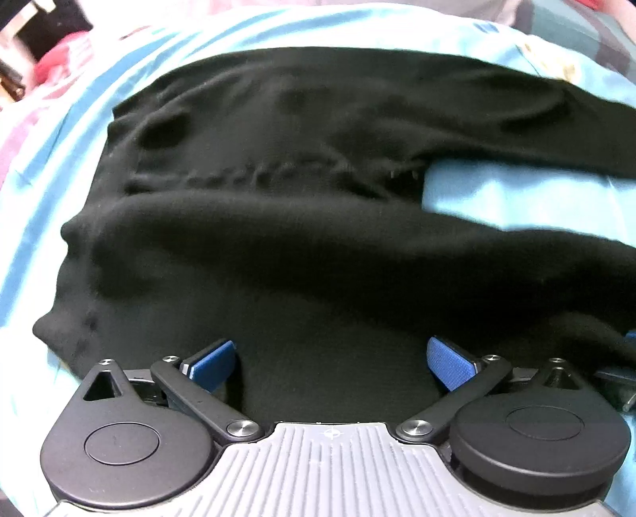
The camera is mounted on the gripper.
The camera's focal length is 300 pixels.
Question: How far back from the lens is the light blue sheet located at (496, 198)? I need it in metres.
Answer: 0.171m

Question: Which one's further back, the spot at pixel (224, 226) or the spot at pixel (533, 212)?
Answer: The spot at pixel (533, 212)

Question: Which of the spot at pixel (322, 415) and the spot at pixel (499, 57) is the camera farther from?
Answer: The spot at pixel (499, 57)

